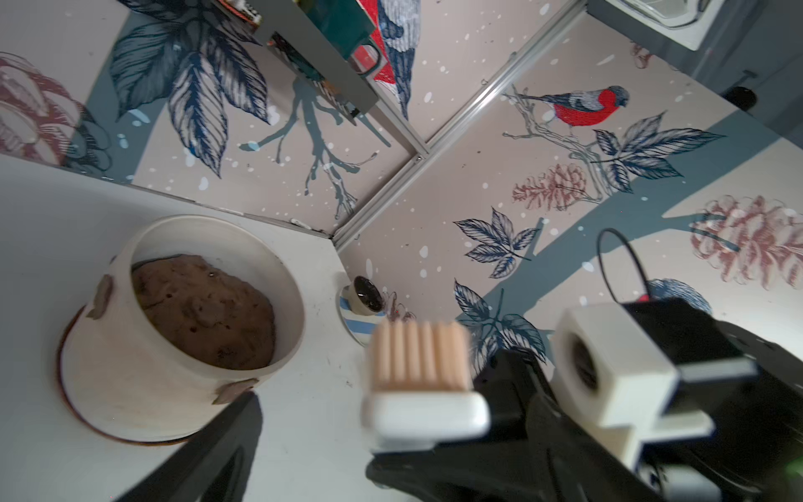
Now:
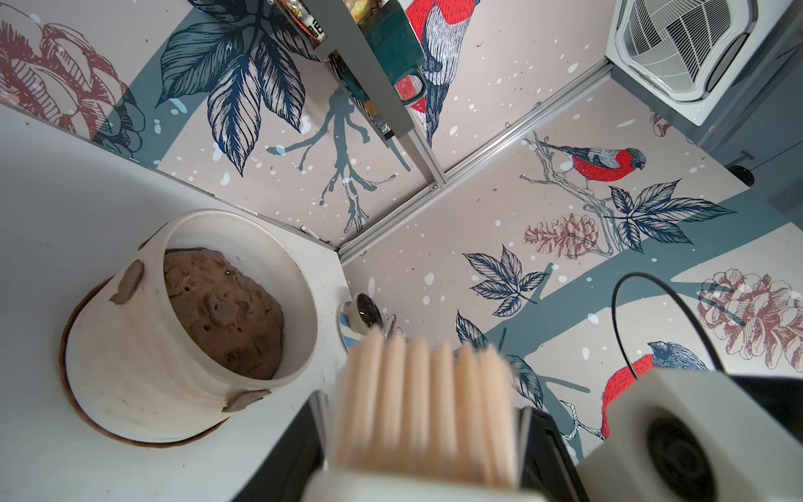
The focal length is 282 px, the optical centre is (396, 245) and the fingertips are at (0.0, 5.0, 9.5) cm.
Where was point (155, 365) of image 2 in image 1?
[141, 371]
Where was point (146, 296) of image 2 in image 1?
[119, 308]
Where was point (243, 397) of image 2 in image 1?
[230, 388]
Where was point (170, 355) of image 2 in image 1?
[152, 360]
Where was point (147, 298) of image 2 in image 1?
[120, 309]
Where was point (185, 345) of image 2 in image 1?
[164, 349]
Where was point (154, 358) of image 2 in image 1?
[138, 365]
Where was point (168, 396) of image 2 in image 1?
[159, 398]
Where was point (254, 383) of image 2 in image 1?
[241, 374]
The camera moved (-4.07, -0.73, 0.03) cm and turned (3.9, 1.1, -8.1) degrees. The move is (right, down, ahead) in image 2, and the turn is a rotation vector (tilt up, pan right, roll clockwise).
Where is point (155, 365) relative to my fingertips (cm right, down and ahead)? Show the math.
Match in image 1: (141, 371)
Lens distortion: small
With the camera's turn undone = (141, 371) rotated by (-3.9, -1.1, 8.1) degrees = (106, 357)
Shift in x = 106 − 155 = -49 px
Pixels from centre = 106 − 396 = -290 px
Depth = (focal length × move right − pixels from centre × move ahead) ÷ shift = (282 × (-4.07) − (-290) × 0.03) ÷ (-49) = (-1147.74 − (-8.7)) ÷ (-49) = -1139.04 ÷ (-49) = 23.2 cm
Right of the camera ≈ -19.8 cm
Down from the camera ≈ 9.4 cm
From the fingertips = (right, down, depth) − fingertips = (-19.8, 9.4, 23.2) − (0.0, 5.0, 9.5) = (-19.8, 4.4, 13.7) cm
If I closed now, would that point be between the fingertips? no
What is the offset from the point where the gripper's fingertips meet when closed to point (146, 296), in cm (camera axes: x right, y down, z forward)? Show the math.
Match in image 1: (119, 308)
Lens distortion: small
With the camera's turn undone = (119, 308) rotated by (-3.9, -1.1, 8.1) degrees = (97, 288)
Shift in x = 97 − 146 = -49 px
Pixels from centre = 97 − 396 = -299 px
Depth = (focal length × move right − pixels from centre × move ahead) ÷ shift = (282 × (-4.07) − (-299) × 0.03) ÷ (-49) = (-1147.74 − (-8.97)) ÷ (-49) = -1138.77 ÷ (-49) = 23.2 cm
Right of the camera ≈ -20.6 cm
Down from the camera ≈ 4.0 cm
From the fingertips = (right, down, depth) − fingertips = (-20.6, 4.0, 23.2) − (0.0, 5.0, 9.5) = (-20.6, -1.0, 13.7) cm
If I closed now, would that point be between the fingertips? no
